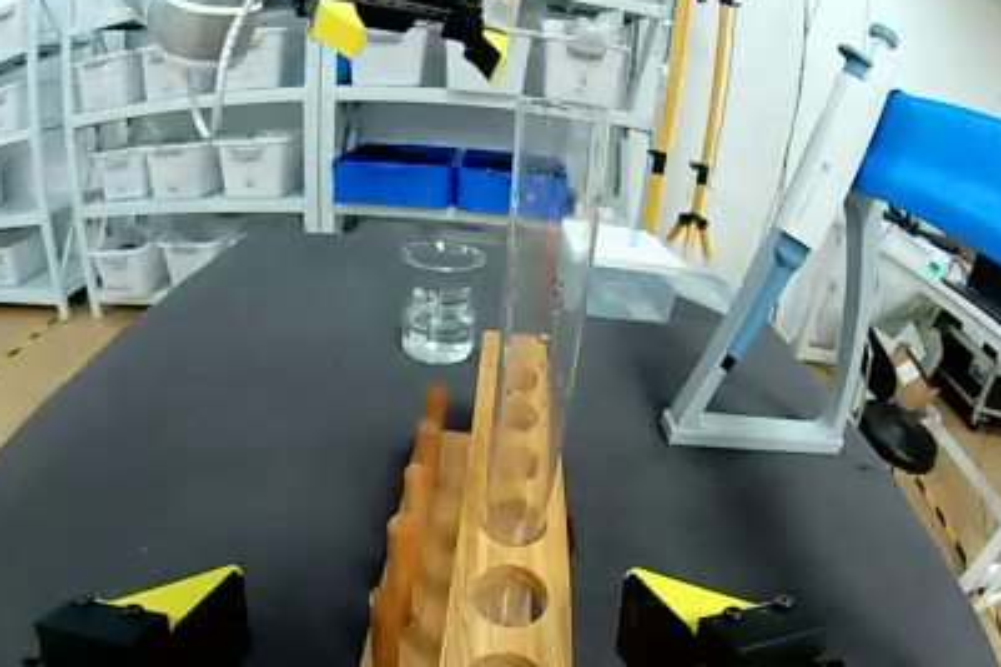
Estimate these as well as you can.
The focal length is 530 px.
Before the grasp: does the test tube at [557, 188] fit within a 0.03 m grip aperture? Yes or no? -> yes
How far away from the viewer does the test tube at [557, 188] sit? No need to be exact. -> 0.11 m
